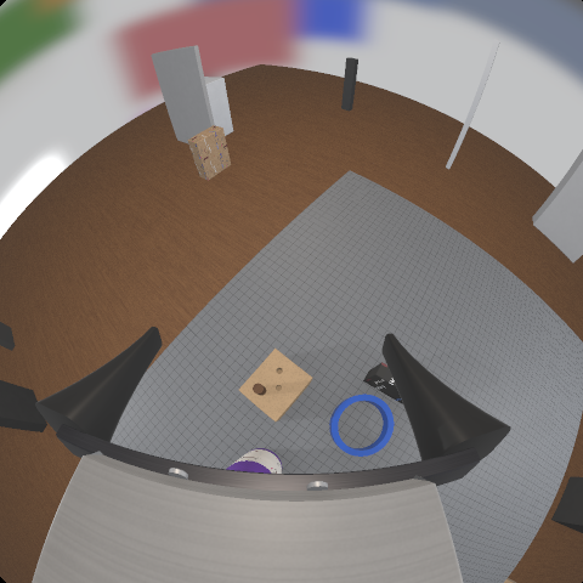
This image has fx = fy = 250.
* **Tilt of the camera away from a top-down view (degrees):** 27°
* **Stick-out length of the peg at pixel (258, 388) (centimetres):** 3 cm
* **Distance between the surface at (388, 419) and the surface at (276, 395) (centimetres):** 17 cm
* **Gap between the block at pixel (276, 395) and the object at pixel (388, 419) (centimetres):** 6 cm
